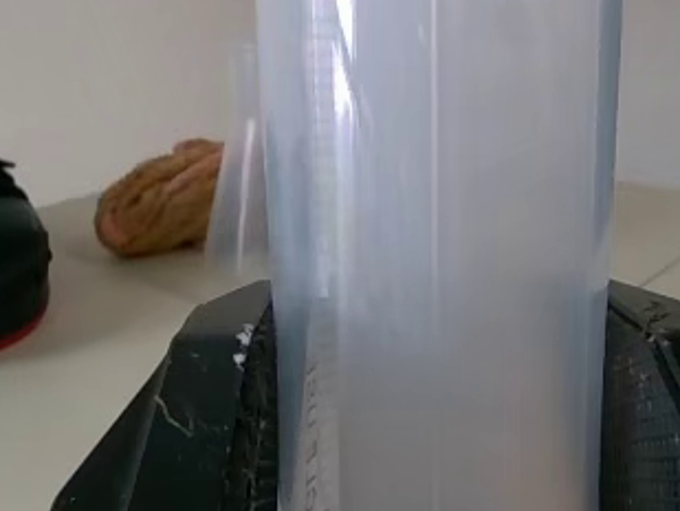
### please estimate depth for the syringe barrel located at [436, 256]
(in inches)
roughly 3 inches

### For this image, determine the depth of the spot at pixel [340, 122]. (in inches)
roughly 3 inches

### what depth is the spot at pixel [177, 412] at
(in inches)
roughly 3 inches

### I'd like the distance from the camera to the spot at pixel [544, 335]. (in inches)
roughly 3 inches

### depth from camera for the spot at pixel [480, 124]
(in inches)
roughly 3 inches

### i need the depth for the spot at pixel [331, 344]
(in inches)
roughly 3 inches

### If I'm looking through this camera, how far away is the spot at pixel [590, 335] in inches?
roughly 3 inches

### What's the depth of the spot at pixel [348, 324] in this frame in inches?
roughly 3 inches

